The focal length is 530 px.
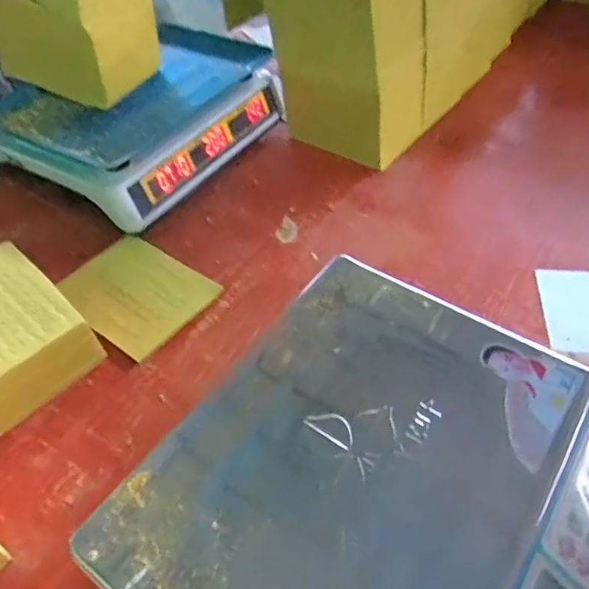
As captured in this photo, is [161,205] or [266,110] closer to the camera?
[161,205]

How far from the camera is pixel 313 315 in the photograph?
422 millimetres

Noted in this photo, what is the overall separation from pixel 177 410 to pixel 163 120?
368mm

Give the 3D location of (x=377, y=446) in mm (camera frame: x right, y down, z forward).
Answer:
(55, 100, 347)

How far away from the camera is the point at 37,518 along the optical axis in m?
0.44

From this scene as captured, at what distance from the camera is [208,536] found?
0.32 meters

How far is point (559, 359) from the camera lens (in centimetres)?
38.0

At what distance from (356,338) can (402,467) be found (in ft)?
0.34

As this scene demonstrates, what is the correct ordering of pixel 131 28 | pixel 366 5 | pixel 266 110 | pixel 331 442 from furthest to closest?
pixel 266 110 > pixel 131 28 > pixel 366 5 > pixel 331 442

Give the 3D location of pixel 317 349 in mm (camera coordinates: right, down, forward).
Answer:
(18, 42, 403)

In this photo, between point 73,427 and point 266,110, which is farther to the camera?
point 266,110

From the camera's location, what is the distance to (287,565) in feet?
1.01

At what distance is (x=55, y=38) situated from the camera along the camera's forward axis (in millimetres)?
617

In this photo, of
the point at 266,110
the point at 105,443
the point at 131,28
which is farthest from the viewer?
the point at 266,110

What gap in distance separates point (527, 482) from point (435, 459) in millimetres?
59

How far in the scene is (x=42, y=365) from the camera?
1.543ft

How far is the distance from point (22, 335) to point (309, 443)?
29.1 centimetres

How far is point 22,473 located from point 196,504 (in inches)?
8.42

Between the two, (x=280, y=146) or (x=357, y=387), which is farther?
(x=280, y=146)

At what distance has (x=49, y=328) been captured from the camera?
0.49m

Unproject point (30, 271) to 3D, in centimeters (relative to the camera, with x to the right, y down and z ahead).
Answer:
(-26.0, -2.3, 53.7)

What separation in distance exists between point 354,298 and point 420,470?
14.6 cm

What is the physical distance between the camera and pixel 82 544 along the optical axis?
324 millimetres
